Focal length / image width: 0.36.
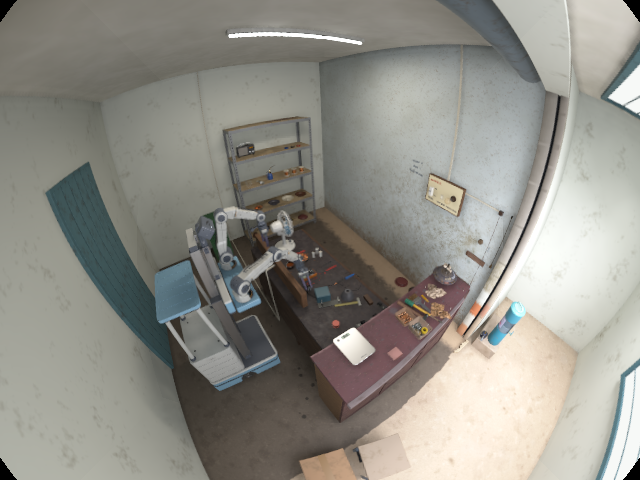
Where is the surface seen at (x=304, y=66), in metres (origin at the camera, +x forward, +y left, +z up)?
(2.910, 0.240, 2.685)

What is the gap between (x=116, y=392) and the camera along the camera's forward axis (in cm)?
79.8

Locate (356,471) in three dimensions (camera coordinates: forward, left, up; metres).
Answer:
(1.155, -0.283, -1.798)

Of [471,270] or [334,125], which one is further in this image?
[334,125]

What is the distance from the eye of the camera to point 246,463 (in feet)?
3.929

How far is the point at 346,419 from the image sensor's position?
155.2 cm

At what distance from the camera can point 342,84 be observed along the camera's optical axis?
8.971 ft

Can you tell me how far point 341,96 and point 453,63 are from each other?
1.832 metres

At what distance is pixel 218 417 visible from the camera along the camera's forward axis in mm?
1522

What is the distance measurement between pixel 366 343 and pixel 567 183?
2557mm

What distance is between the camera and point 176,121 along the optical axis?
2.375 metres

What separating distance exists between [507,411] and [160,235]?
4.852 meters

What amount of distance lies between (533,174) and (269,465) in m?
2.914

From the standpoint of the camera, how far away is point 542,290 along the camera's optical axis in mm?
1905

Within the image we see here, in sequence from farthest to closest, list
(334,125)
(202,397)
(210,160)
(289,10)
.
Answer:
(334,125), (210,160), (202,397), (289,10)

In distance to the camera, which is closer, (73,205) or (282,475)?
(73,205)

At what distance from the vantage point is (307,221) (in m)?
3.962

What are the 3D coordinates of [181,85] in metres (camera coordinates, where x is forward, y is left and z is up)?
(2.159, 1.779, 1.984)

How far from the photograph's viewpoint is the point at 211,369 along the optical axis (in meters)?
1.530

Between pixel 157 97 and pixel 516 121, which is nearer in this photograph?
pixel 516 121

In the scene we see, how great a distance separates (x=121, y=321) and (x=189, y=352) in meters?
0.683

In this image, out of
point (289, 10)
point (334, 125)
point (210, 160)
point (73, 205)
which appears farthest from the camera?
point (334, 125)

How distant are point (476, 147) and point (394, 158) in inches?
41.34
